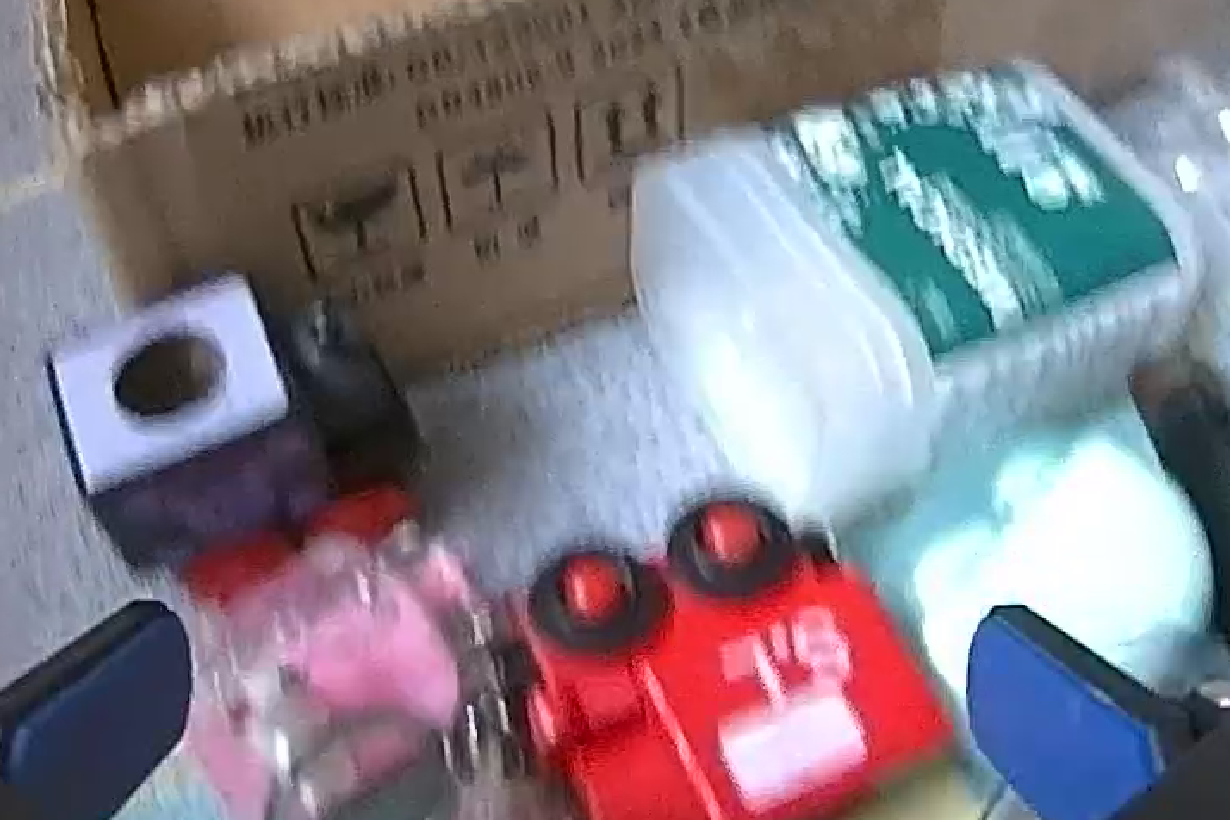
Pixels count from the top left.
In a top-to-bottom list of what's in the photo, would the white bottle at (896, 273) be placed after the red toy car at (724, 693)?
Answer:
No.
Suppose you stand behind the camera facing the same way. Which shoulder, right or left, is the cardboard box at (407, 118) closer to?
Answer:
Left.
